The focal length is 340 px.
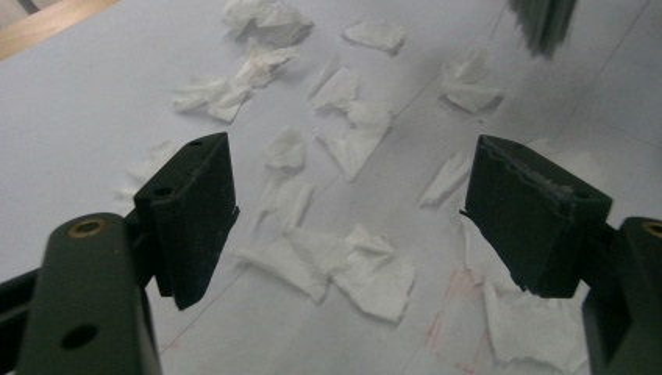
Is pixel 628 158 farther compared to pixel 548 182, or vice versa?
pixel 628 158

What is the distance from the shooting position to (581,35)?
0.888 ft

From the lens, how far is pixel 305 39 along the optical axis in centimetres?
28.3

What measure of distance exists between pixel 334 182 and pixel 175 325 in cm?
11.6

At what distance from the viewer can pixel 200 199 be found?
83mm

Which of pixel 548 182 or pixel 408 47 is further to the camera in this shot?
pixel 408 47

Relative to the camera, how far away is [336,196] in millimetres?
205

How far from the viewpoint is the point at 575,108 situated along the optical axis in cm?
23.1

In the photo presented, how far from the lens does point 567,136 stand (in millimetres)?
219

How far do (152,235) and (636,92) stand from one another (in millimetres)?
309

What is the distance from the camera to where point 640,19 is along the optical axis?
0.910ft

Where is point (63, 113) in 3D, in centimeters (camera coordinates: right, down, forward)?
(-20.0, -5.6, 25.1)

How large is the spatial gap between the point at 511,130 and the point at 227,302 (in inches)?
8.06

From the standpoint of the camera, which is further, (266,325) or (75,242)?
(266,325)

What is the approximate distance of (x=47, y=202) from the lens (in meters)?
0.210

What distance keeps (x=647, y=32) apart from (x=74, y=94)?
1.488 feet

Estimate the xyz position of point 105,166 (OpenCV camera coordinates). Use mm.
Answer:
(-150, -14, 223)

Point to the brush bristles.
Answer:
[544,24]
